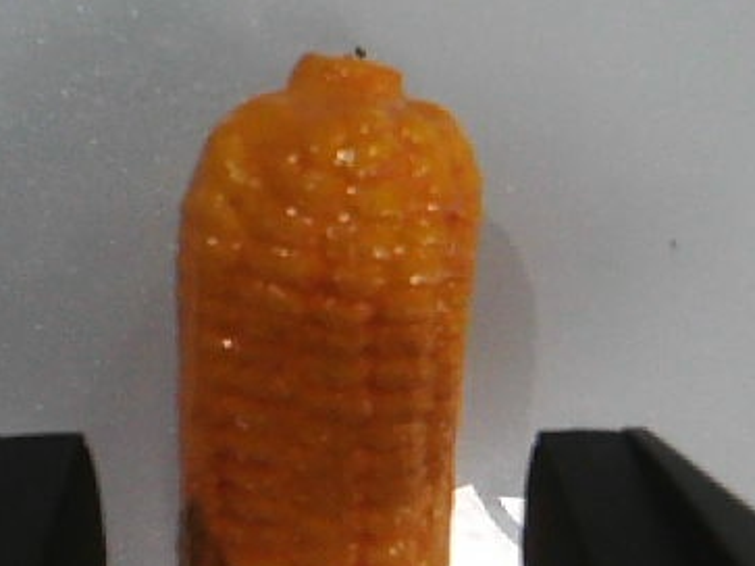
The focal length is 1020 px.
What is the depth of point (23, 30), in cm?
18.4
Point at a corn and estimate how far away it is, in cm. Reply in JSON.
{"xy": [327, 244], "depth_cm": 13.8}
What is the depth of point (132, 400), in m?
0.183
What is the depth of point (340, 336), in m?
0.138
